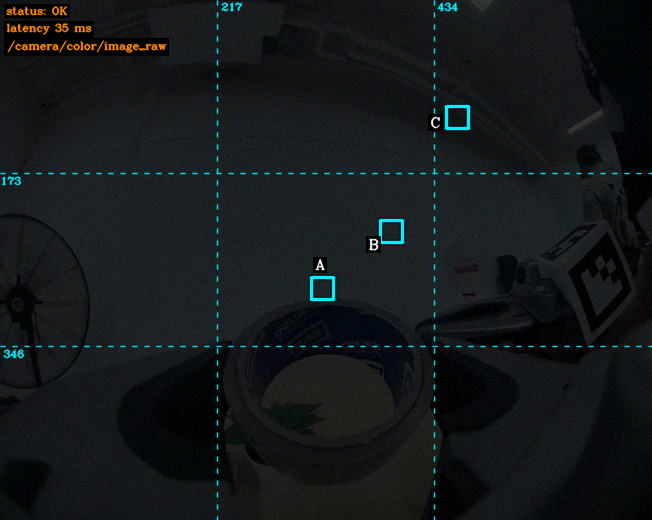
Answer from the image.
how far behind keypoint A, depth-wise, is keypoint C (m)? By about 1.073m.
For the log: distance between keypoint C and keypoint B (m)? Roughly 2.668m.
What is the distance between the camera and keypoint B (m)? It's roughly 1.259m from the lens.
